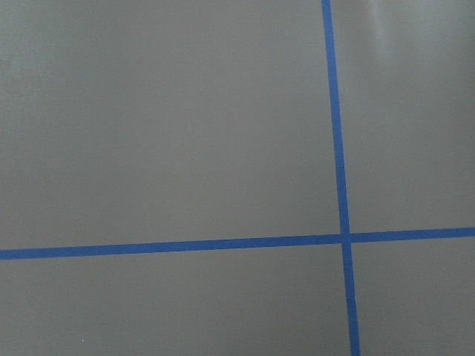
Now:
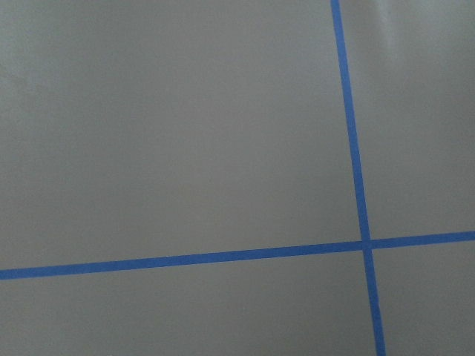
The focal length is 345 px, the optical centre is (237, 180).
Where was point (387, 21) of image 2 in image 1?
[377, 16]
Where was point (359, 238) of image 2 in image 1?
[338, 231]
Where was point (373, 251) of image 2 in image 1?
[352, 244]
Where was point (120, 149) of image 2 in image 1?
[104, 134]
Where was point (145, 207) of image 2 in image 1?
[126, 193]
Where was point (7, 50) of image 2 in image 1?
out of view
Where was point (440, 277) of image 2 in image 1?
[418, 273]
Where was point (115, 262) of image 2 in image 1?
[94, 246]
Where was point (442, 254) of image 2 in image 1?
[421, 250]
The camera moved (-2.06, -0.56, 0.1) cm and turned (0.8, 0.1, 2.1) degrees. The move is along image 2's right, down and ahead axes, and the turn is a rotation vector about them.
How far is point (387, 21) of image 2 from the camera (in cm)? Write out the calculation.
Same point in image 1: (377, 16)
Lens distortion: small
Without the rotation = (377, 16) rotated by (-0.8, -0.1, -2.1) degrees = (369, 17)
Disparity in x = 369 - 387 = -18 px
Pixels from centre = 369 - 237 = 132 px
Depth = (focal length * move right - pixels from centre * move ahead) / disparity = (345 * (-2.06) - 132 * 0.1) / (-18) = (-710.7 - 13.2) / (-18) = -723.9 / (-18) = 40.2 cm
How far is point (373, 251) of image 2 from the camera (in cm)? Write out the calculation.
Same point in image 1: (352, 244)
Lens distortion: small
Without the rotation = (352, 244) rotated by (-0.8, -0.1, -2.1) degrees = (354, 245)
Disparity in x = 354 - 373 = -19 px
Pixels from centre = 354 - 237 = 117 px
Depth = (focal length * move right - pixels from centre * move ahead) / disparity = (345 * (-2.06) - 117 * 0.1) / (-19) = (-710.7 - 11.7) / (-19) = -722.4 / (-19) = 38.0 cm
